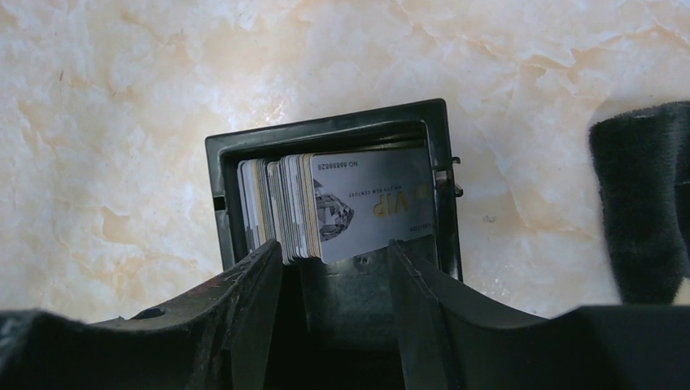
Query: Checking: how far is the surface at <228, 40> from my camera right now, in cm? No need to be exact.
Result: 25 cm
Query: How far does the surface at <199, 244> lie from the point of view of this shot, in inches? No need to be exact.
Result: 11 in
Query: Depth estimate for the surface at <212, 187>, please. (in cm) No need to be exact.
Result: 18 cm
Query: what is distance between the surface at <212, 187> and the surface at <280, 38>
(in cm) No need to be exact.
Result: 13 cm
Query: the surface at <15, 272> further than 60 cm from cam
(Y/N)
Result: N
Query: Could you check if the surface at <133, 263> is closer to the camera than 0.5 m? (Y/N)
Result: Y
